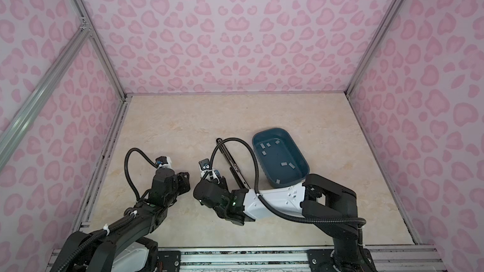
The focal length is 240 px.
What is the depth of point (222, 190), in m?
0.659
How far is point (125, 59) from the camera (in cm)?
110.9
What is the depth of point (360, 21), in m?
0.972
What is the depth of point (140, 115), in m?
1.172
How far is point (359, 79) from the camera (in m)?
1.186
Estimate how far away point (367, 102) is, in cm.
113.3
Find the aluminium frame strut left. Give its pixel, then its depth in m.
(7, 146), 0.576 m
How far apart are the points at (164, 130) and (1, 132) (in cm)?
57.2
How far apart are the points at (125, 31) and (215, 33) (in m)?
0.374
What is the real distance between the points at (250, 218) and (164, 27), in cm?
80.0
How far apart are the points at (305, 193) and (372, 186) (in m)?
0.592
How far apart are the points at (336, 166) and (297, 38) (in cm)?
56.6
